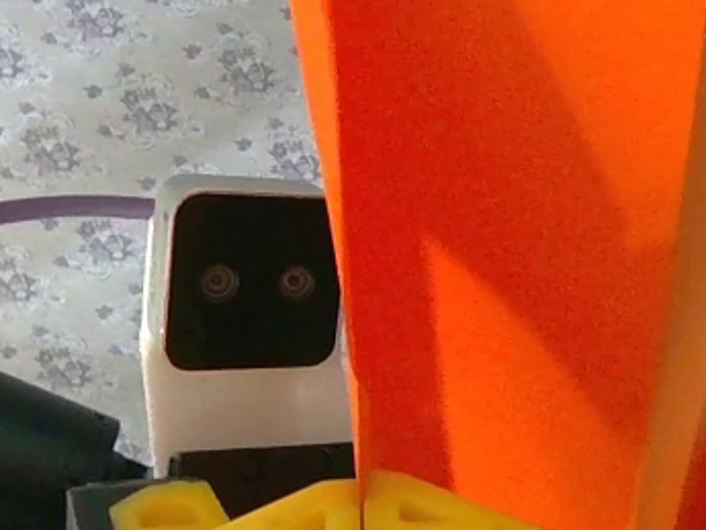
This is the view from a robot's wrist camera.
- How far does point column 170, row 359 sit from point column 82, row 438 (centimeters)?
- My estimate is 8.5 centimeters.
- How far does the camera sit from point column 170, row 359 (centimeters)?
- 17.6 centimeters, roughly.
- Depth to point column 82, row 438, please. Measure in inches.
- Point column 82, row 438 sits about 9.6 inches away.
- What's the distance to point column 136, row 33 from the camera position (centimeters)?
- Roughly 62.4 centimeters.
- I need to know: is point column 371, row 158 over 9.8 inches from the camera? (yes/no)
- No
